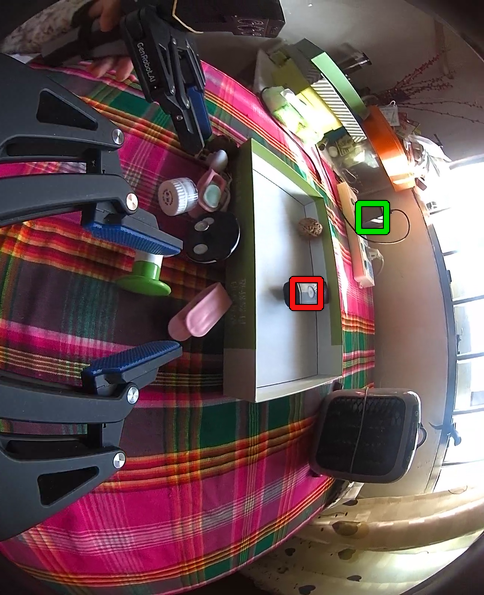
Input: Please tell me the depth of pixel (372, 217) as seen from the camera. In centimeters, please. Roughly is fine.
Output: That's 42 cm.
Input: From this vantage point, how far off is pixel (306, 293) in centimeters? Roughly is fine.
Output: I'd estimate 22 cm.
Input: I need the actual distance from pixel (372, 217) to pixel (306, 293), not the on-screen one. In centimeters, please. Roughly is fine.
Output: approx 35 cm
